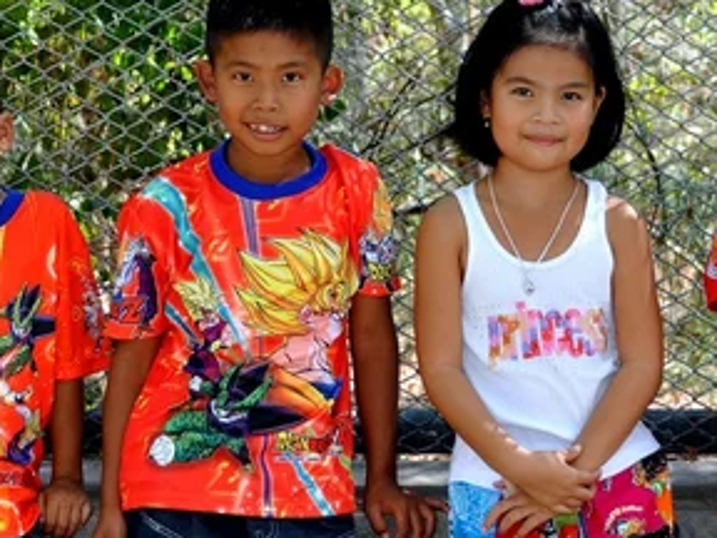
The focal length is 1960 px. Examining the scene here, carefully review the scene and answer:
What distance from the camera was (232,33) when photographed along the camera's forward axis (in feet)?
11.8

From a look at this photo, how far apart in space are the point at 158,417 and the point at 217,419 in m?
0.11

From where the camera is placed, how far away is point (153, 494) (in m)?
3.47

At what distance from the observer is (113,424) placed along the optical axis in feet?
11.7

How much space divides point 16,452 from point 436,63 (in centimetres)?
118

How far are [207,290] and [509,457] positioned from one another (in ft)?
2.03

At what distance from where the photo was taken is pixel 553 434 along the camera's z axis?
347 centimetres

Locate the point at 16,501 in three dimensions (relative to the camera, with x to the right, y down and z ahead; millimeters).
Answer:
(-620, 421, 3539)

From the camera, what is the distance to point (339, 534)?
11.6ft

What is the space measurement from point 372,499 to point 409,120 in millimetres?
840

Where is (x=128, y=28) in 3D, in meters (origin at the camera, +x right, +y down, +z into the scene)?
(-0.48, -0.50, 4.06)

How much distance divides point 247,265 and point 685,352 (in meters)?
1.06

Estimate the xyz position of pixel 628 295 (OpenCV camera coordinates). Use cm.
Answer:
(48, 5, 351)

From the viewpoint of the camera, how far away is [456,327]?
3497 millimetres

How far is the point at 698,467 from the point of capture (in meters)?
3.97

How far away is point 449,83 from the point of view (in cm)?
404

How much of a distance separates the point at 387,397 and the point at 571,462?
0.42 metres

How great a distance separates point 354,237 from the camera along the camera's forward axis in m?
3.60
